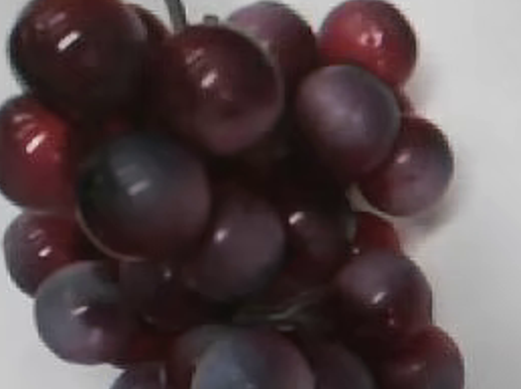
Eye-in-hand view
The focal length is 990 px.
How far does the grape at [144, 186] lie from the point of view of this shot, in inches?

Around 4.5 inches

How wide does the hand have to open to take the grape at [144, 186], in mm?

Around 15 millimetres

